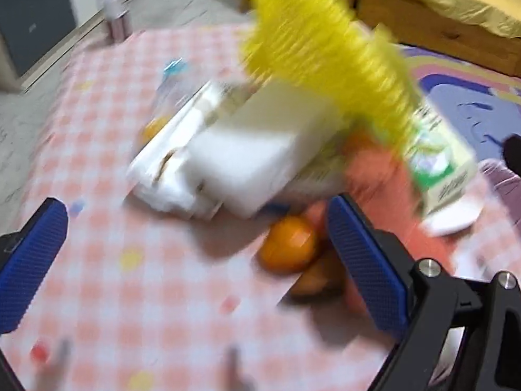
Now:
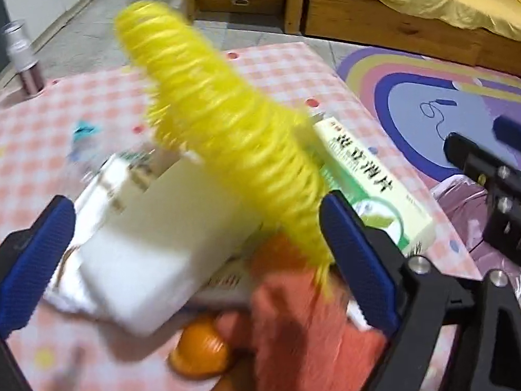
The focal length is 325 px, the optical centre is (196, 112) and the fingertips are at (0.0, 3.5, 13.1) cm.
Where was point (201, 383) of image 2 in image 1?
[284, 280]
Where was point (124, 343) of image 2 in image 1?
[213, 242]
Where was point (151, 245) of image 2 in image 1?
[259, 132]
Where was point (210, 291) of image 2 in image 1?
[300, 183]
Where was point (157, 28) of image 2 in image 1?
out of view
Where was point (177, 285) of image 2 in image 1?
[281, 165]
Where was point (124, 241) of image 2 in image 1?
[232, 132]
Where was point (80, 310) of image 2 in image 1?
[175, 207]
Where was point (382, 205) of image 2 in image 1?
[435, 137]
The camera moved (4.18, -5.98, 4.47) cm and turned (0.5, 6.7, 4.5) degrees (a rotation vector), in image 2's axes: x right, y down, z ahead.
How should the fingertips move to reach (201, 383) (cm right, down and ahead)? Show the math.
Same point in image 1: (284, 280)
Lens distortion: too large to triangulate
Depth ~ 15.2 cm
Right of the camera ~ 0.3 cm
Down from the camera ~ 17.1 cm
From the fingertips = (right, down, depth) - fingertips = (0.3, 17.1, 15.2) - (0.0, 3.5, 13.1) = (0.3, 13.6, 2.1) cm
Is that point where the fingertips would close? no
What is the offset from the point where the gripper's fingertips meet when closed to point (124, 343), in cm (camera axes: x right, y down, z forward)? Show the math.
Same point in image 1: (213, 242)
Lens distortion: too large to triangulate
Depth ~ 17.3 cm
Right of the camera ~ -4.8 cm
Down from the camera ~ 15.4 cm
From the fingertips = (right, down, depth) - fingertips = (-4.8, 15.4, 17.3) - (0.0, 3.5, 13.1) = (-4.8, 11.9, 4.2) cm
Is that point where the fingertips would close? no
